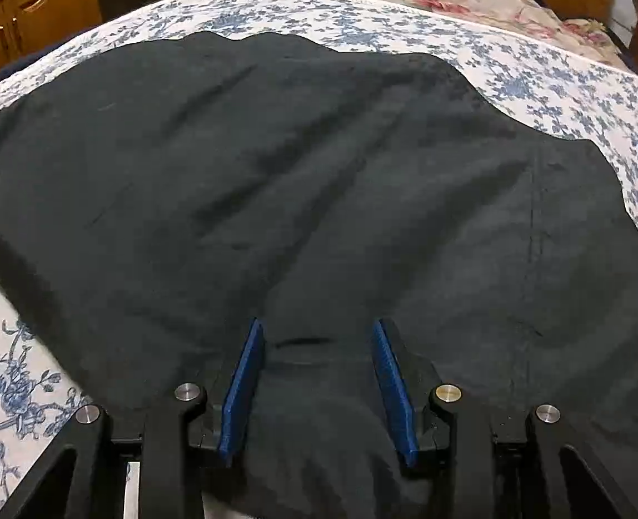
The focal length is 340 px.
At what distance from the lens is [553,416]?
0.065 m

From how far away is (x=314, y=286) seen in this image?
149mm

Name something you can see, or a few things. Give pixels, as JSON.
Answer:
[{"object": "dark garment", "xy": [298, 208]}]

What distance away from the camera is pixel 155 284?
5.77 inches

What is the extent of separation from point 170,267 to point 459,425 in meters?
0.136

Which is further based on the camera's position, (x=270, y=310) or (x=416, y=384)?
(x=270, y=310)

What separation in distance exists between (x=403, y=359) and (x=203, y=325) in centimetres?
8.5

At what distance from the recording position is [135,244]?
0.514 feet

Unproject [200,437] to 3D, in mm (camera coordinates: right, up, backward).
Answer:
(-27, -42, -69)

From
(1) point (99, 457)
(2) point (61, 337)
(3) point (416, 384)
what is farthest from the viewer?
(2) point (61, 337)

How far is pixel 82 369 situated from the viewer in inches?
4.86

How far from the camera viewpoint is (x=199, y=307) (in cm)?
14.3

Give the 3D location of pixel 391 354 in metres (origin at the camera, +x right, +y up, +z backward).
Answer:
(0.022, -0.029, -0.100)

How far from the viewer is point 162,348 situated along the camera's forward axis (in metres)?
0.132

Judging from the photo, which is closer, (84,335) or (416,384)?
(416,384)

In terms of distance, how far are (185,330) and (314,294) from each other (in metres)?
0.058

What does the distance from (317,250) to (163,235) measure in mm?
77

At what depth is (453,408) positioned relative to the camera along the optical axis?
0.241 feet
